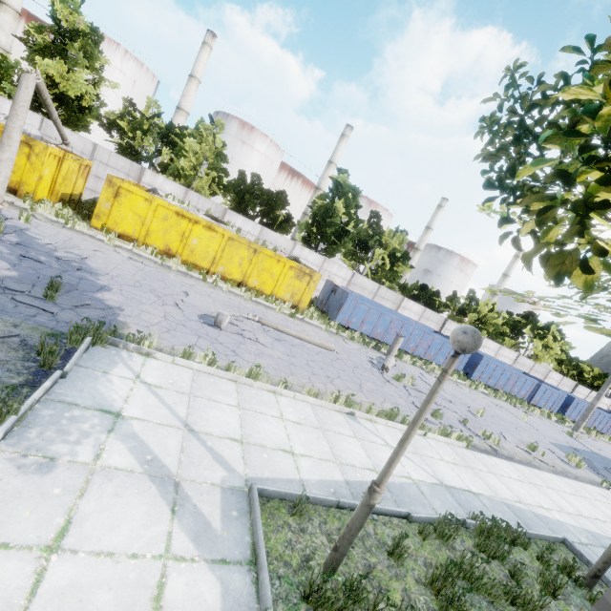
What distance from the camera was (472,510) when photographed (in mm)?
6676

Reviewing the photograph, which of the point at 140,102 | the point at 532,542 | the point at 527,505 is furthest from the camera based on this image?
the point at 140,102

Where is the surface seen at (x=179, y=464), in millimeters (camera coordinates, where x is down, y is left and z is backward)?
(2228, 1773, -4281)

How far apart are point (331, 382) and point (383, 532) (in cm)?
528

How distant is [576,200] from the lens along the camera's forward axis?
2445 millimetres

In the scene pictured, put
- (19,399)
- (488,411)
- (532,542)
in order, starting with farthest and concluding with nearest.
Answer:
(488,411) > (532,542) > (19,399)

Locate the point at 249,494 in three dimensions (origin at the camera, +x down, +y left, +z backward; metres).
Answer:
(2.66, 0.79, -4.31)

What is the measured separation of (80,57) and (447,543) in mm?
29535

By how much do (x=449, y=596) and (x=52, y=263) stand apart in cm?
1129

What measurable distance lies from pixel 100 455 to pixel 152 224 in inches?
538

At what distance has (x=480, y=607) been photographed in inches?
172

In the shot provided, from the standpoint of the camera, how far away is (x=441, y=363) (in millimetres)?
23047

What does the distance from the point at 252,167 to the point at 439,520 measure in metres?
52.5

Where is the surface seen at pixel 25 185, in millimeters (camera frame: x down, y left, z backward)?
(-5242, 12260, -13367)

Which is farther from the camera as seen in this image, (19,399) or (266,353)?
(266,353)

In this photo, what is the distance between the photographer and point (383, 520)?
5105 mm

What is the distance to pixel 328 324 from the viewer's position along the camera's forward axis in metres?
17.9

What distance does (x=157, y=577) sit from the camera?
295cm

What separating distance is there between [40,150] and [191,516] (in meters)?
16.6

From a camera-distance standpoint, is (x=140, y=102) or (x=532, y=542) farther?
(x=140, y=102)

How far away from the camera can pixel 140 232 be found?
49.3 feet

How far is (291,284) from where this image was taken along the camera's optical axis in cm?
1786
